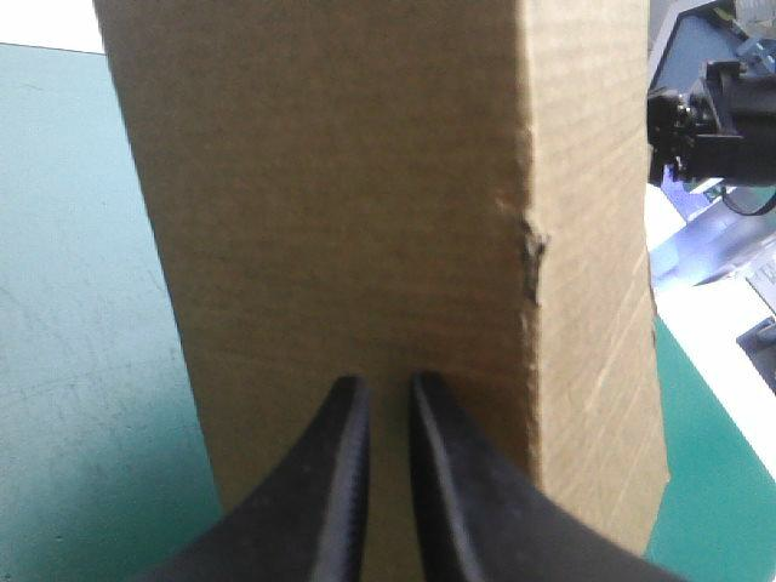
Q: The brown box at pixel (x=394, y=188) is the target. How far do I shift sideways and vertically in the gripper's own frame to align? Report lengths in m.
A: 0.001 to the right; 0.045 up
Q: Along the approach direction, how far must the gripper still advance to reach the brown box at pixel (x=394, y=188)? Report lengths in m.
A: 0.007
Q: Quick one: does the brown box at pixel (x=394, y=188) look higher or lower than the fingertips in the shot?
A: higher
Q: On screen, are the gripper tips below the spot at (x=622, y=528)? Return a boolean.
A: false
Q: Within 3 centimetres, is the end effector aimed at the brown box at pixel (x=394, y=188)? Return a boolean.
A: false
